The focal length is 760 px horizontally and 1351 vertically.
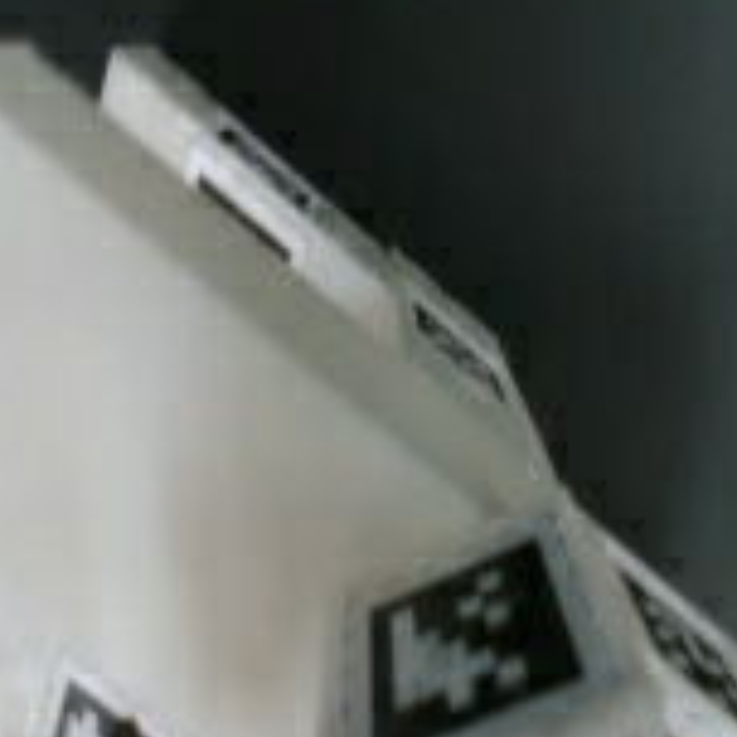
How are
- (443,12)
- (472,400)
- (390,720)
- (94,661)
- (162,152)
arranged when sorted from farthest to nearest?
(443,12)
(162,152)
(472,400)
(94,661)
(390,720)

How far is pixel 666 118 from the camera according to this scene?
185 mm

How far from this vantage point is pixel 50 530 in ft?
0.30

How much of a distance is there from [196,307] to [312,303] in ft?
0.08

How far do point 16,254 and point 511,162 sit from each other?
4.95 inches

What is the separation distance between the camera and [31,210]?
0.09 meters

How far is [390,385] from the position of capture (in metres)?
0.10

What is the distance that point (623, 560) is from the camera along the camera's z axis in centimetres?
12.2

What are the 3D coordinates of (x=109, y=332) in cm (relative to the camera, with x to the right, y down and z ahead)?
(-2.9, -0.2, 8.8)

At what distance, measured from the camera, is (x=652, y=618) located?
0.365 feet

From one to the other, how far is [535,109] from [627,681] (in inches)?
5.18

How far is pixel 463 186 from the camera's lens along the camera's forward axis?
0.19 m

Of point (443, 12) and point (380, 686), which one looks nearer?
point (380, 686)

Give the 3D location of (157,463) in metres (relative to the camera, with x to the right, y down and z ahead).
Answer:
(-0.024, 0.006, 0.090)

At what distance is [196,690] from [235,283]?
0.092 ft

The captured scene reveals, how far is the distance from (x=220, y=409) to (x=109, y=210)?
0.056 ft

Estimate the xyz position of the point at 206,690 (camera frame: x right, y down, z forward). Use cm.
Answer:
(-2.0, 2.2, 9.4)

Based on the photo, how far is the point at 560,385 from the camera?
194 millimetres

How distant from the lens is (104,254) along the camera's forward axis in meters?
0.09

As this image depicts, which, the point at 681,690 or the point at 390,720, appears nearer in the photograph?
the point at 390,720

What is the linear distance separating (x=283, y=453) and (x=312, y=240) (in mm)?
73

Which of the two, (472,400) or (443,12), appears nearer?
(472,400)

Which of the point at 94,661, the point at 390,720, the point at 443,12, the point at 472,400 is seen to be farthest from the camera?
the point at 443,12
